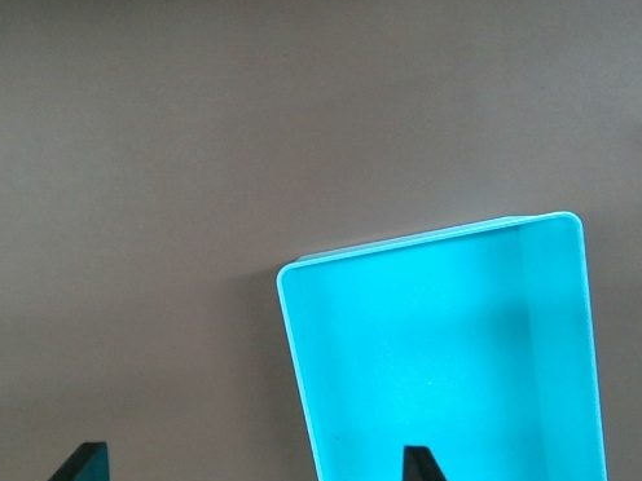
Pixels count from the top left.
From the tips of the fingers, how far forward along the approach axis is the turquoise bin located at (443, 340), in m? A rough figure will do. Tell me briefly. Approximately 0.34 m.
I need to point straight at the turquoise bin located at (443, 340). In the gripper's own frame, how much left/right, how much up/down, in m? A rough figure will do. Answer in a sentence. It's 0.17 m right and 0.05 m down.
